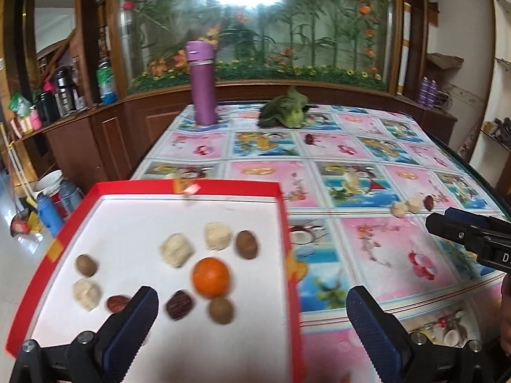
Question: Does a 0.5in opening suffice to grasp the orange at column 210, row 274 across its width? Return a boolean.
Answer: false

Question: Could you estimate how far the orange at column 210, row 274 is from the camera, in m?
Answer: Roughly 0.175m.

